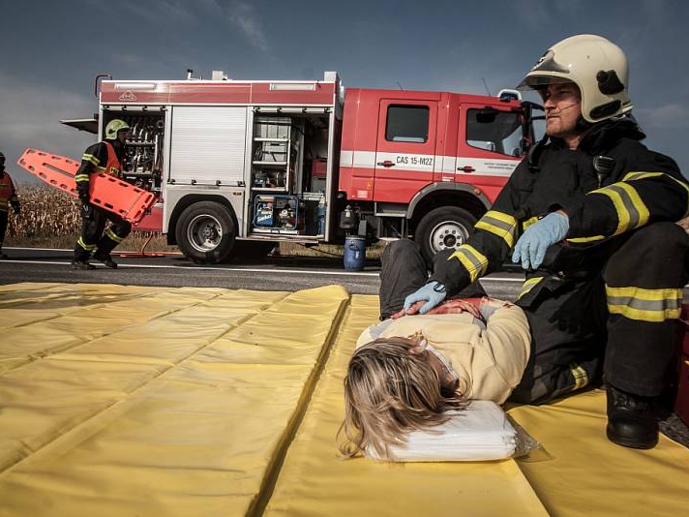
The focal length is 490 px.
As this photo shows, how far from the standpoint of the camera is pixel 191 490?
1308 mm

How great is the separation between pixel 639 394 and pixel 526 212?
95 cm

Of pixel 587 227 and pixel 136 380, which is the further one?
pixel 136 380

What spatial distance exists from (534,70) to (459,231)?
5911mm

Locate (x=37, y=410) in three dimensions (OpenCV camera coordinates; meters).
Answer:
(-1.12, 0.55, 1.80)

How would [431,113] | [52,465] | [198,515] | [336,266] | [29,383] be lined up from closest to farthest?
1. [198,515]
2. [52,465]
3. [29,383]
4. [431,113]
5. [336,266]

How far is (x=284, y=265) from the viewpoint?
910cm

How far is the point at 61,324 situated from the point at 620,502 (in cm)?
315

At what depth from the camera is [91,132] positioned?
9793mm

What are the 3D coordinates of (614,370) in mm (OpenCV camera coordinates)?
(977, 405, 1751)

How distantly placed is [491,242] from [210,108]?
7661mm

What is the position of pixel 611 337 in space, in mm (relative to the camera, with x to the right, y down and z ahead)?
(989, 292, 1792)

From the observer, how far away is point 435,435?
148 centimetres

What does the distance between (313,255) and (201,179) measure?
455cm

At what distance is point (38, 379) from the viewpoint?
7.01 feet

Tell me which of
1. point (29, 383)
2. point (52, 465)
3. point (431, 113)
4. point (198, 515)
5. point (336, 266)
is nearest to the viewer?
point (198, 515)

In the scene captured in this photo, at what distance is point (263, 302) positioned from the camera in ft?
13.8

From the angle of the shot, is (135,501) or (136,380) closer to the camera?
(135,501)

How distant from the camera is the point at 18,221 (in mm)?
15858

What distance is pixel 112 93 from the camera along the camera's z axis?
352 inches

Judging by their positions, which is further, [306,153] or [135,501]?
[306,153]

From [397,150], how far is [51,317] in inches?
231

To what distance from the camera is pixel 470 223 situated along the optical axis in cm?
796
